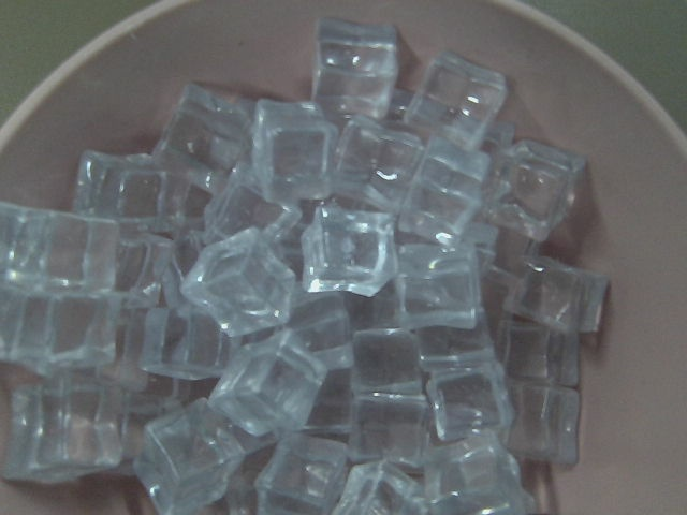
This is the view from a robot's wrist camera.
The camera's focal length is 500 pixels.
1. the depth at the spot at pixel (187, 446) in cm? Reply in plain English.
Its depth is about 14.1 centimeters.
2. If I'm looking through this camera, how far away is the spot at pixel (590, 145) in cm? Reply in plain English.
14.7 centimeters, roughly.
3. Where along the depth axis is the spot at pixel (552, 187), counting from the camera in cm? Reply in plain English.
Approximately 15.6 centimeters.
